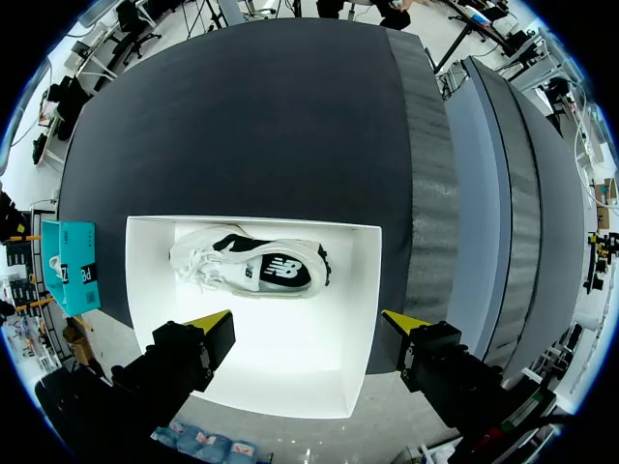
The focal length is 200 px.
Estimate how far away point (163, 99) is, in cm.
36.9
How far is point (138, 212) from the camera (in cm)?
37.6
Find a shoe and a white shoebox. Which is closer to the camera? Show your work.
Shoe: pixel (218, 258), depth ≈ 28.8 cm
White shoebox: pixel (295, 362), depth ≈ 36.6 cm
Depths: 28.8 < 36.6
Closer: shoe
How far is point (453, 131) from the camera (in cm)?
35.3
